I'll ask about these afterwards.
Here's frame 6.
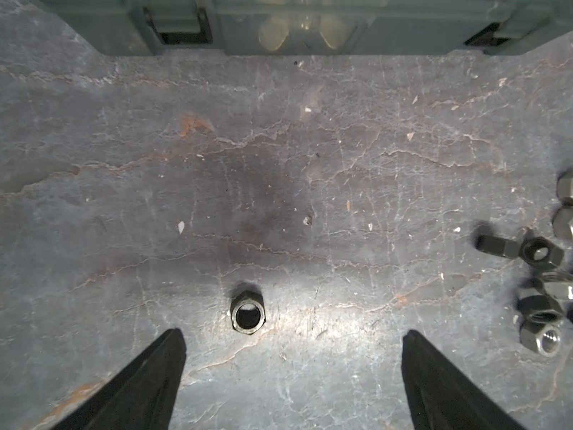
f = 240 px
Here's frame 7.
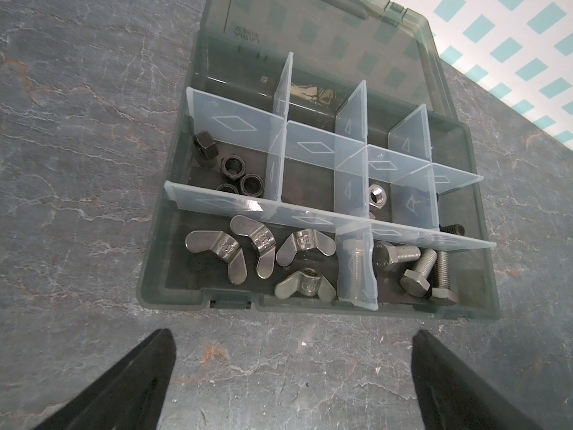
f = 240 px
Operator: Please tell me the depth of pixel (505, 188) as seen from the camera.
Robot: 34.9 centimeters
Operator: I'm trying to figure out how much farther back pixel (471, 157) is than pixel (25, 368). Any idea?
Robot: 10.8 centimeters
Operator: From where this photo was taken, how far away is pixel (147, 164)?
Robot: 20.0 centimeters
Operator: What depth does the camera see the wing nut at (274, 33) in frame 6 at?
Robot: 12.8 centimeters
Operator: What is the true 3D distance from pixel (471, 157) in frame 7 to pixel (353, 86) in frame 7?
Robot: 15.3 centimeters
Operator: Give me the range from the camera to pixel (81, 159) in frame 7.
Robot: 18.6 centimeters
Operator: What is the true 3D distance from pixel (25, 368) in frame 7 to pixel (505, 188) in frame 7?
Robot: 53.8 centimeters
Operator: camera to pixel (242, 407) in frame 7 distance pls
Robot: 18.4 centimeters
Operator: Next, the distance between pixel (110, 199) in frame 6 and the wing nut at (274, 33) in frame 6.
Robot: 12.9 centimeters
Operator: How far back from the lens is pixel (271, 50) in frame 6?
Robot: 14.6 centimeters
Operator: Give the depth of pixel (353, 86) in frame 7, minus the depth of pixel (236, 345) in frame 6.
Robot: 7.0 centimeters
